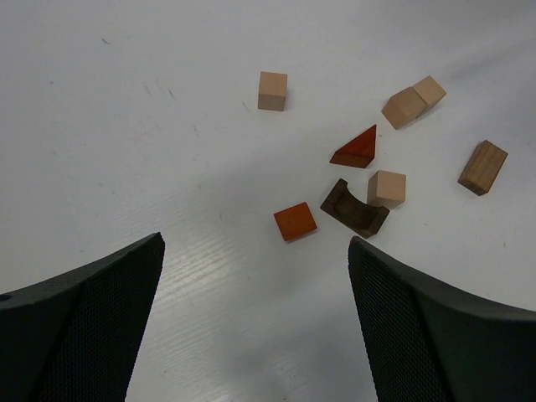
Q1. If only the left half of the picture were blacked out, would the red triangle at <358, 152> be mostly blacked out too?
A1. no

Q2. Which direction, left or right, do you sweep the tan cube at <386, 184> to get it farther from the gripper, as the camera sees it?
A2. right

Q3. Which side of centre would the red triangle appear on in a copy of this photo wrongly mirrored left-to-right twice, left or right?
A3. right

